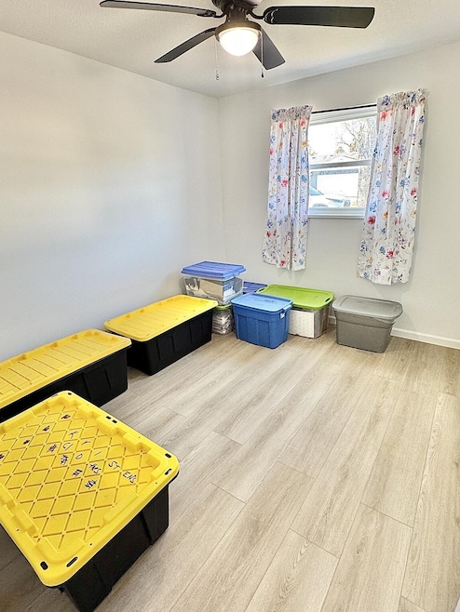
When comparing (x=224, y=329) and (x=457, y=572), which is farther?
(x=224, y=329)

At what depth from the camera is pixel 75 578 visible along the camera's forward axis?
1.04 meters

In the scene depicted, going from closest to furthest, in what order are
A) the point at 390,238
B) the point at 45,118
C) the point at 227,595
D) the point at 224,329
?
the point at 227,595
the point at 45,118
the point at 390,238
the point at 224,329

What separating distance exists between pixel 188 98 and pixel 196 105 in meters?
0.11

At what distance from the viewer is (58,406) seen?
1.75 meters

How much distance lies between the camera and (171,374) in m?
2.62

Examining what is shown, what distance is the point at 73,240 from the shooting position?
2.49 m

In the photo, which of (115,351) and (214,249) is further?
(214,249)

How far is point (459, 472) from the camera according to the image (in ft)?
5.19

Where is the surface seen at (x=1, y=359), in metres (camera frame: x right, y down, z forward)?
(-1.53, 0.36, 2.21)

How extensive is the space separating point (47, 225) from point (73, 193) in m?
0.31

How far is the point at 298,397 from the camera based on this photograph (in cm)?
223

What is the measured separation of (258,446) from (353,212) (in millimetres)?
2254

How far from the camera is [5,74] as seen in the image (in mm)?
2040

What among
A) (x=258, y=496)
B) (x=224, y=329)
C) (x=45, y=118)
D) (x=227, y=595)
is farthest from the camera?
(x=224, y=329)

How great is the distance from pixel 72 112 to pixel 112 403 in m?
2.09

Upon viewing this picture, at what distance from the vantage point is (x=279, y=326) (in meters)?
2.93

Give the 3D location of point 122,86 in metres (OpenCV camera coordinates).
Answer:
(-0.85, -1.75, 2.65)

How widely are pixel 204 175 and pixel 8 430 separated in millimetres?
2913

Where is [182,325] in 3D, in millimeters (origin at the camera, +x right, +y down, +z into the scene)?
(-402, 178, 2805)

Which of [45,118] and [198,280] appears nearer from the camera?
[45,118]

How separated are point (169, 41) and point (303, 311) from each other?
226 centimetres

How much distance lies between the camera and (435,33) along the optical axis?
2.12 meters
